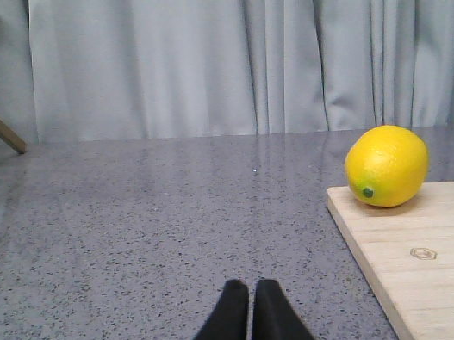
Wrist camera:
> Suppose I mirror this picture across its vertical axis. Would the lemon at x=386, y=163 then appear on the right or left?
Left.
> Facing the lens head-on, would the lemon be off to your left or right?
Left.
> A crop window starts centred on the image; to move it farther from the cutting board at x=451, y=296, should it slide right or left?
Left.
